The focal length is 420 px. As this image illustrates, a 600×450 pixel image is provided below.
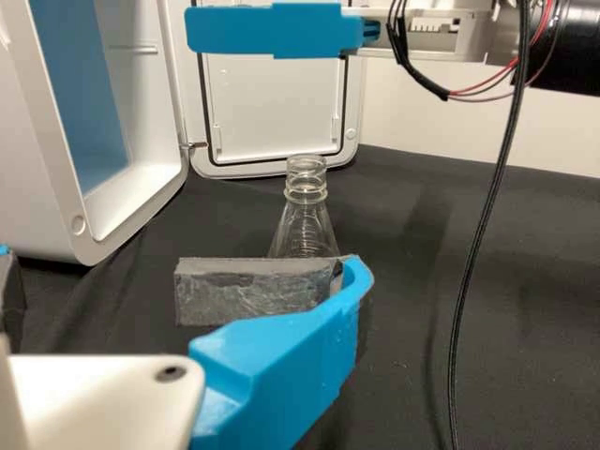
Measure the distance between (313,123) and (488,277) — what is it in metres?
0.347

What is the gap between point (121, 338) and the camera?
35.7 cm

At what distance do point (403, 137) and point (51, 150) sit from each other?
571mm

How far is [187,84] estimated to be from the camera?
57.0 centimetres

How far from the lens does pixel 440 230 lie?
51.5cm

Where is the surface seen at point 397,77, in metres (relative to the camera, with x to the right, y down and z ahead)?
(0.169, -0.254, 0.718)

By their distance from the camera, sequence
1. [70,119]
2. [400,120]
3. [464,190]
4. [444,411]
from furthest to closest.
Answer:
1. [400,120]
2. [464,190]
3. [70,119]
4. [444,411]

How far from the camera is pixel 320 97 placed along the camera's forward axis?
63.3 centimetres

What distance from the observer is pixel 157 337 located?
1.176 ft

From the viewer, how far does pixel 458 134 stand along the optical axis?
0.723m

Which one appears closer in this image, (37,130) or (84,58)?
(37,130)

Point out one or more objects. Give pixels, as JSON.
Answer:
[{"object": "single clear conical flask", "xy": [306, 221]}]

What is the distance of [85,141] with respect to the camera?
0.530m

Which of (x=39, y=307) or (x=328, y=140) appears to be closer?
(x=39, y=307)

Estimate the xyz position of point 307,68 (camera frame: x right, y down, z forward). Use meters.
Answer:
(0.015, -0.228, 0.608)

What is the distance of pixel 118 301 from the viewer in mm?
398

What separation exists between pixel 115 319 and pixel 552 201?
56.5cm
